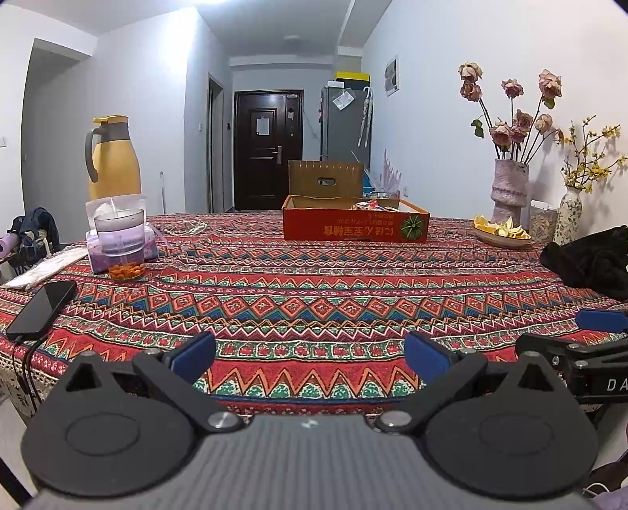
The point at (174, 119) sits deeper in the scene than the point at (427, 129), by 0.83 m.
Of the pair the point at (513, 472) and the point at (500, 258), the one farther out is the point at (500, 258).
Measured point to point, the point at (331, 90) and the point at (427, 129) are 1.72 m apart.
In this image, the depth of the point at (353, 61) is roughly 3.36 m.
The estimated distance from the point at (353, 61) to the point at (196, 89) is 2.07 m.
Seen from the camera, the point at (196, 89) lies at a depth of 2.76 m.
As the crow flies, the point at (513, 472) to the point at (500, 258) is 0.62 m.
